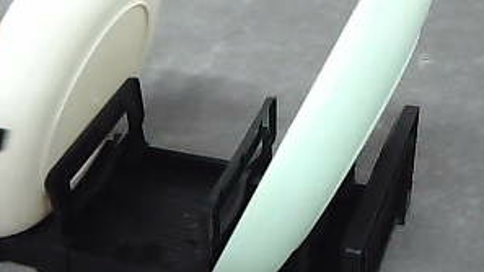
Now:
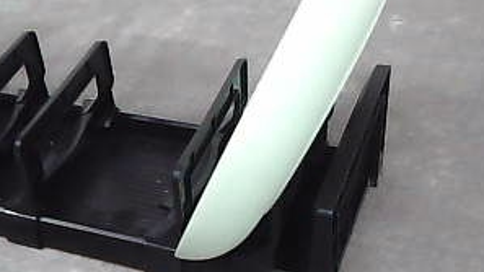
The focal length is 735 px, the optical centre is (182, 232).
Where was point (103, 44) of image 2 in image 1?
[135, 81]
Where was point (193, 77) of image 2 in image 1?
[221, 112]
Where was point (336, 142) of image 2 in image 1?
[364, 180]
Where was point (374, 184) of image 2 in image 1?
[401, 223]
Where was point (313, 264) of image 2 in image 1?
out of view
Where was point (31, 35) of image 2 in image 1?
hidden
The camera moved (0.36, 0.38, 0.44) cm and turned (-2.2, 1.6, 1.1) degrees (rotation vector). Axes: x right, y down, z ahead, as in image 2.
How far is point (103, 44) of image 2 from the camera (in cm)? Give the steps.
In image 1: (135, 81)
Lens distortion: small
Corrected for the turn = (135, 81) rotated by (2.2, -1.6, -1.1) degrees = (111, 52)
Parallax in x = 111 − 103 = 8 px, too small to triangulate
Estimated depth ≈ 44.6 cm
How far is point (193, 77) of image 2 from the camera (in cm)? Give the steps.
In image 1: (221, 112)
Lens distortion: small
Corrected for the turn = (221, 112) rotated by (2.2, -1.6, -1.1) degrees = (198, 82)
Parallax in x = 198 − 193 = 5 px, too small to triangulate
Estimated depth ≈ 53.6 cm
